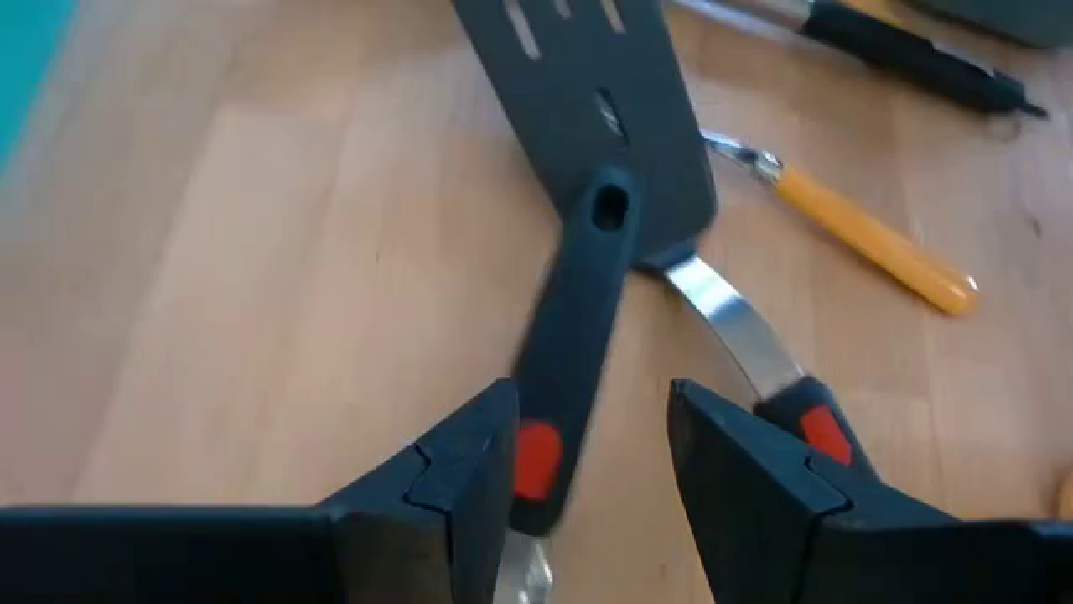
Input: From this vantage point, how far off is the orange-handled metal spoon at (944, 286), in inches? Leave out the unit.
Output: 8
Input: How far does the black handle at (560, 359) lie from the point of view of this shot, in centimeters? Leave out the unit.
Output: 15
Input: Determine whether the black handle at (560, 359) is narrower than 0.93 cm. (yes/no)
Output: No
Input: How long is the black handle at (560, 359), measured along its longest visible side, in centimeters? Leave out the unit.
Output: 11
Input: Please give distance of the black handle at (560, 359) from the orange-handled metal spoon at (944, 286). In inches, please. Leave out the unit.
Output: 7
